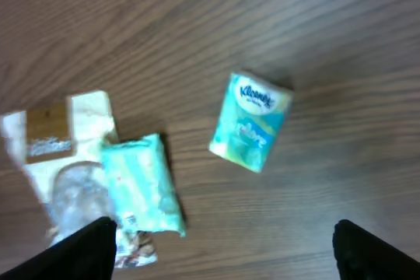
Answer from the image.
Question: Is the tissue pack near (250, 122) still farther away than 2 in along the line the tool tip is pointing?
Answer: Yes

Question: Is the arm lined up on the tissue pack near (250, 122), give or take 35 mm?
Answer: Yes

